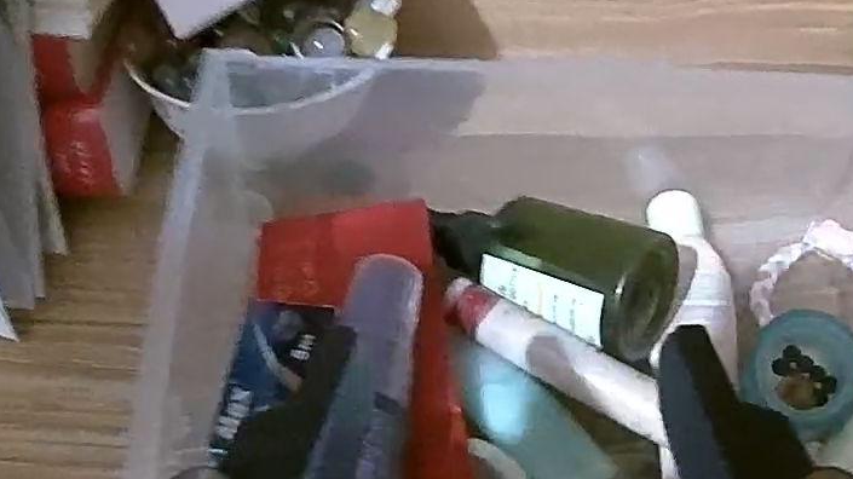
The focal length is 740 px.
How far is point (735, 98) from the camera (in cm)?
26.4
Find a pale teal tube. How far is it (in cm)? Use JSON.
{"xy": [514, 410], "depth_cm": 19.8}
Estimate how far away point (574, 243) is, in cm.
21.7
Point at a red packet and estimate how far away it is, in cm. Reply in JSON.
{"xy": [306, 263], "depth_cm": 21.8}
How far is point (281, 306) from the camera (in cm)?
19.7
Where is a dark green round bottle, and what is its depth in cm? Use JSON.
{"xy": [588, 273], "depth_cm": 20.6}
